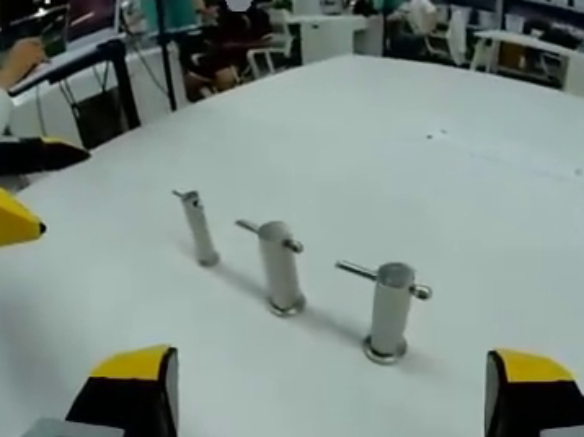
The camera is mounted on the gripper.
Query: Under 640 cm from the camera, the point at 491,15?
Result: yes
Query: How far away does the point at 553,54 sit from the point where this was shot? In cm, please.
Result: Estimated at 283.6 cm.
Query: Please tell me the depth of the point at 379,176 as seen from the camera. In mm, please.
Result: About 368 mm from the camera.
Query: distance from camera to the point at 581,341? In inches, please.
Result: About 6.4 in.
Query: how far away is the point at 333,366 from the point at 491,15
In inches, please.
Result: It's about 209.7 in.
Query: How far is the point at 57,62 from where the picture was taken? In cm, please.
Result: Estimated at 48.8 cm.
